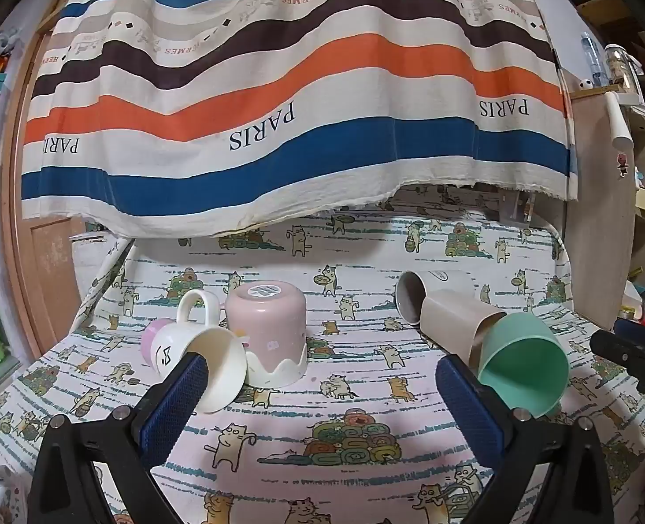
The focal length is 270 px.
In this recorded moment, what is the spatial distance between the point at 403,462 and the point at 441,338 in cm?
18.7

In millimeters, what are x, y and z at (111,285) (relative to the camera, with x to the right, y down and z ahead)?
(-367, 36, 366)

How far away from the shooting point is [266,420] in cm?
20.5

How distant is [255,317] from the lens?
234mm

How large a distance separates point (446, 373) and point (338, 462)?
5.15 inches

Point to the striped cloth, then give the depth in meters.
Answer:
(277,114), 0.353 meters

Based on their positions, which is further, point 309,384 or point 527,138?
point 527,138

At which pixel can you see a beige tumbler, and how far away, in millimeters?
[457, 325], 285 millimeters

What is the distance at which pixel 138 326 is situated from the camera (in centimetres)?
38.1

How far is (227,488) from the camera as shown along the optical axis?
0.429 ft

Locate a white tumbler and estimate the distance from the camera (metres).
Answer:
(413, 295), 0.418 metres

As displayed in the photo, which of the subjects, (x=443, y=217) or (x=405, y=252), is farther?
(x=443, y=217)

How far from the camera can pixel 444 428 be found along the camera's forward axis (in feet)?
0.610

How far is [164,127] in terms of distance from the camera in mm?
360

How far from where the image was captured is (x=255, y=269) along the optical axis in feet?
1.443

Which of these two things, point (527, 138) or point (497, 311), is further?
point (527, 138)

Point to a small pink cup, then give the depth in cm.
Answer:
(156, 343), 21.0 cm

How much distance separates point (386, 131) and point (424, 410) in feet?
1.086

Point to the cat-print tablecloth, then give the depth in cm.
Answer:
(321, 458), 16.6 cm

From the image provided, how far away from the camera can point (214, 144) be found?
1.254 feet

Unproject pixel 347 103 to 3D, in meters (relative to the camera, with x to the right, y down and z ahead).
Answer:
(0.033, -0.206, 0.307)

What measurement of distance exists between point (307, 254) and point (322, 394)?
0.815 feet
